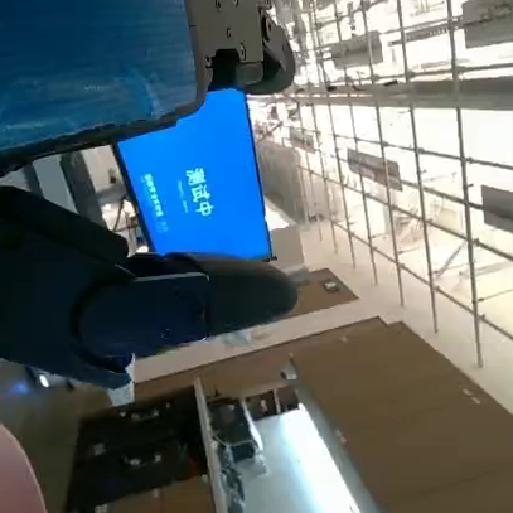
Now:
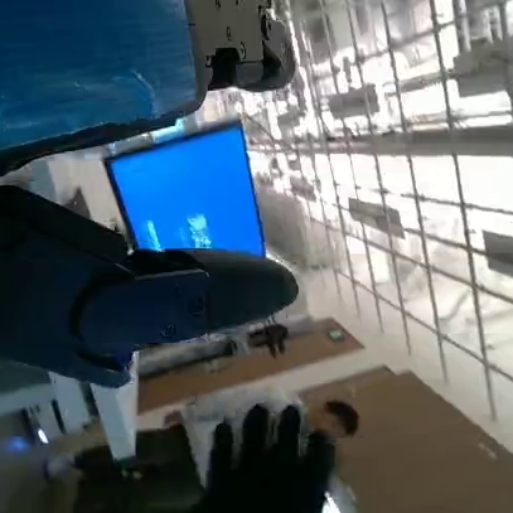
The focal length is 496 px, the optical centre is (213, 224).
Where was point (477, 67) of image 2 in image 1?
[486, 15]
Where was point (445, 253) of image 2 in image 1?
[442, 207]
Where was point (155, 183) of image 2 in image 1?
[154, 137]
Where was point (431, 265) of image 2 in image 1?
[428, 218]
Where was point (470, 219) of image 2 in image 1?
[469, 173]
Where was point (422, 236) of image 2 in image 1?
[420, 189]
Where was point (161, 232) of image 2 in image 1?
[160, 186]
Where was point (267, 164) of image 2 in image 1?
[267, 114]
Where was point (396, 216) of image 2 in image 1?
[395, 168]
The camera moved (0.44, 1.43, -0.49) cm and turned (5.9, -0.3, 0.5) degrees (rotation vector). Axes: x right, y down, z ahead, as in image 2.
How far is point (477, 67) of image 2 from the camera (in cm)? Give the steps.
Same point in image 1: (486, 15)
Lens distortion: small
With the camera's turn undone = (486, 15) rotated by (-5.9, 0.3, -0.5) degrees = (478, 70)
Parallax in y = 70 - 67 = 3 px, too small to triangulate
Depth by eye ≈ 286.9 cm
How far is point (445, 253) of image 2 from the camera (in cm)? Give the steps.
Same point in image 1: (442, 207)
Lens distortion: small
With the camera's turn undone = (442, 207) rotated by (-5.9, 0.3, -0.5) degrees = (446, 256)
Parallax in y = 256 - 253 = 3 px, too small to triangulate
Depth by eye ≈ 364.5 cm
